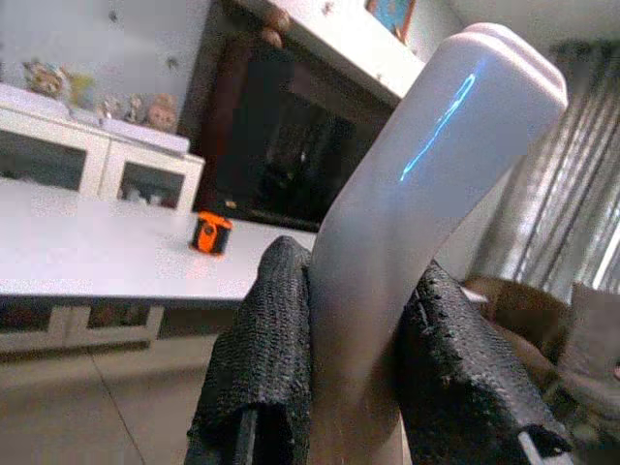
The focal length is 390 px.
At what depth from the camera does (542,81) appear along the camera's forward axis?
67mm

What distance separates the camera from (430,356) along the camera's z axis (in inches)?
2.43

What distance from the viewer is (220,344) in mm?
64

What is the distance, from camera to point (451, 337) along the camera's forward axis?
0.061 m

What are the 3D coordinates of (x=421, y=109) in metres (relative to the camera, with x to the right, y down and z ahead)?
(0.020, -0.021, 0.069)

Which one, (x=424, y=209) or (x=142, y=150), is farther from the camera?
(x=142, y=150)

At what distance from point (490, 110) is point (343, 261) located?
0.036 m

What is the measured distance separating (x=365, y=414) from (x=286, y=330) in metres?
0.028

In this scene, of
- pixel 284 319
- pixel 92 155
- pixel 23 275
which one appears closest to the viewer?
pixel 284 319

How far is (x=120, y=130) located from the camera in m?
1.214

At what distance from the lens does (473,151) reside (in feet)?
0.222

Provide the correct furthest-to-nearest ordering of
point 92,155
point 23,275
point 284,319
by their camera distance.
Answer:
point 92,155
point 23,275
point 284,319

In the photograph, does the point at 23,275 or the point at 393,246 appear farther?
the point at 23,275

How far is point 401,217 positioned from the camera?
0.068 metres

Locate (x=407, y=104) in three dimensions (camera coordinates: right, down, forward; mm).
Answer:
(18, -23, 73)

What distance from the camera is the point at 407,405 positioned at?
6.8cm

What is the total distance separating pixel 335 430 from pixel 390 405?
1.2 centimetres

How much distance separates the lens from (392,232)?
6.8cm

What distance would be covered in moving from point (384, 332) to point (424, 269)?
1.4cm

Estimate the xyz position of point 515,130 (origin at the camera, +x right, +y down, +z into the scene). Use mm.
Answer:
(36, -17, 68)
